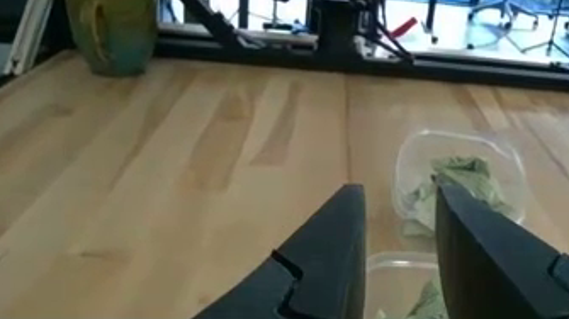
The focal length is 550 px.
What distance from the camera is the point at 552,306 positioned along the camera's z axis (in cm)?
5.9

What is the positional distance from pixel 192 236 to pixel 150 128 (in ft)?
0.610

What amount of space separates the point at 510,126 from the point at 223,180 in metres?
0.336

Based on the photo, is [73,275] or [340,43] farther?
[340,43]

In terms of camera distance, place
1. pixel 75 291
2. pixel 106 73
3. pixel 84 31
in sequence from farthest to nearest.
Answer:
pixel 106 73 → pixel 84 31 → pixel 75 291

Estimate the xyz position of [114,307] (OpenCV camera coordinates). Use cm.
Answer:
(-9.4, 8.3, 33.3)

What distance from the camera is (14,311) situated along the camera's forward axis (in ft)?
1.082

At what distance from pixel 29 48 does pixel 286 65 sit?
0.304m

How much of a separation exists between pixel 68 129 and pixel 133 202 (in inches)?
5.86

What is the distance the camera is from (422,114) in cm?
61.9

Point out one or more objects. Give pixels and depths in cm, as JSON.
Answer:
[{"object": "smaller container", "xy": [413, 318], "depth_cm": 26.4}]

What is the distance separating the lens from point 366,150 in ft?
1.738

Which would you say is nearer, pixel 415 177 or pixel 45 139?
pixel 415 177

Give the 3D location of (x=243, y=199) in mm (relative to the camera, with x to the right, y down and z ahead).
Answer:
(-30, 30, 442)

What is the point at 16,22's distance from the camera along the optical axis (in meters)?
0.781

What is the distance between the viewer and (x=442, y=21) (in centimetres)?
378.2

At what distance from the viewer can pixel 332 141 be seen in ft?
1.791

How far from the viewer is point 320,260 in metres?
0.075
